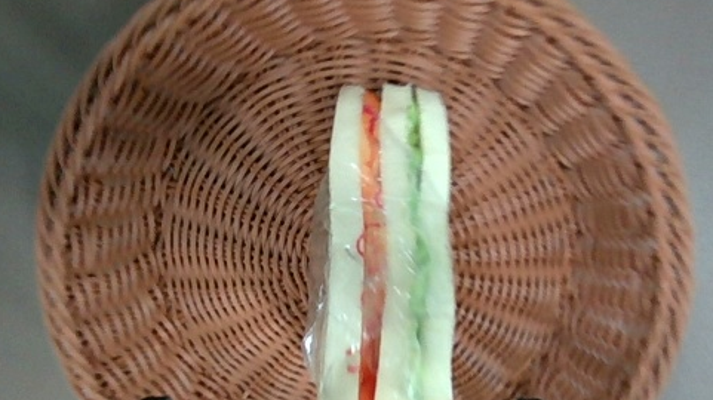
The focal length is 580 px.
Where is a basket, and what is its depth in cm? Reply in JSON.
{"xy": [181, 230], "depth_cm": 29.5}
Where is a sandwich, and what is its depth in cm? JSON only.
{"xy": [383, 289], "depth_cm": 23.1}
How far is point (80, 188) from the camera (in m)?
0.255
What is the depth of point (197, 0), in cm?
23.1
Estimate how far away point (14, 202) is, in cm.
30.5
